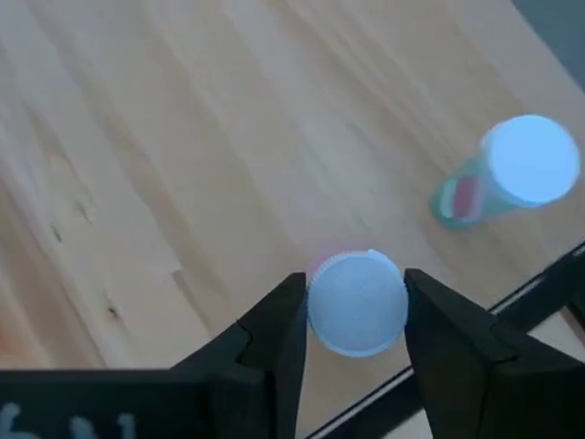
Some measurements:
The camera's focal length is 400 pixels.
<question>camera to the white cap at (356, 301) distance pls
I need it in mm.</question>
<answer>96</answer>
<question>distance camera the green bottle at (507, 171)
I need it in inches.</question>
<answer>4.2</answer>
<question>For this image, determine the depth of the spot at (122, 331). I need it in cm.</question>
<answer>30.9</answer>
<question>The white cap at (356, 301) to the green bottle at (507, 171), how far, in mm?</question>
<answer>57</answer>
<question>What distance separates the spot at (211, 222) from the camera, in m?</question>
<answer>0.170</answer>
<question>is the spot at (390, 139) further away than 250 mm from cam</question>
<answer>No.</answer>
